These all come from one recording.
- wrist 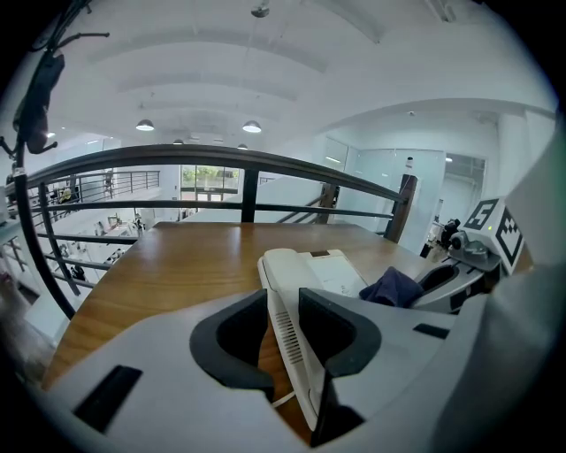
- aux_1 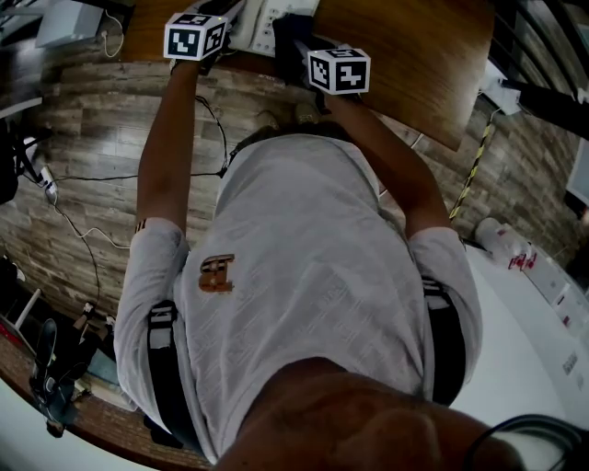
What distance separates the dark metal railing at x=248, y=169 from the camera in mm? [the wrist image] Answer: 513
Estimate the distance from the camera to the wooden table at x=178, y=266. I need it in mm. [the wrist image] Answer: 241
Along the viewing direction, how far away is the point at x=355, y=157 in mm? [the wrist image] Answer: 4691
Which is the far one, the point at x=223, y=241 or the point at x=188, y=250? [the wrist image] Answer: point at x=223, y=241
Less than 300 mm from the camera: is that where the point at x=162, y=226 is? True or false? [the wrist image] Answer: False.
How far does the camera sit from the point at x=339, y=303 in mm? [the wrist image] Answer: 76
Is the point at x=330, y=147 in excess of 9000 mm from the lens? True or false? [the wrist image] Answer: False.
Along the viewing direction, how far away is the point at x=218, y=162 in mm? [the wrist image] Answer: 450
